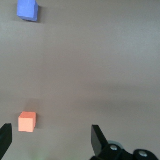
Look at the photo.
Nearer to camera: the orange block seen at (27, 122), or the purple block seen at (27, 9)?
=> In this photo, of the orange block seen at (27, 122) and the purple block seen at (27, 9), the one closer to the camera is the purple block.
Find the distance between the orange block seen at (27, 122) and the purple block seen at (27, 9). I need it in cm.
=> A string stretched from the orange block seen at (27, 122) to the purple block seen at (27, 9) would measure 43.4 centimeters.
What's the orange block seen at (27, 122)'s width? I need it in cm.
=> For the orange block seen at (27, 122), the width is 7.5 centimeters.
